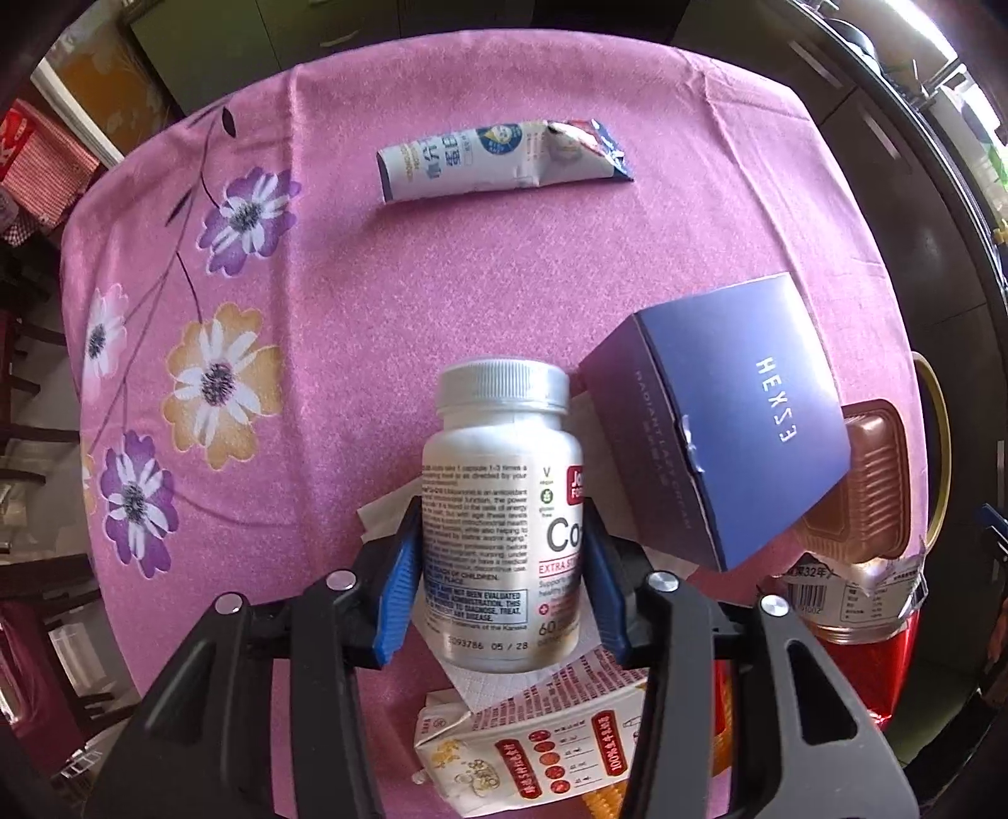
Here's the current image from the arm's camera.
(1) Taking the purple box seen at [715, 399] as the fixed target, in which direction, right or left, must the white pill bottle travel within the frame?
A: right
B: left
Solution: A
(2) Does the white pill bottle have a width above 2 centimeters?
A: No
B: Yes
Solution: B
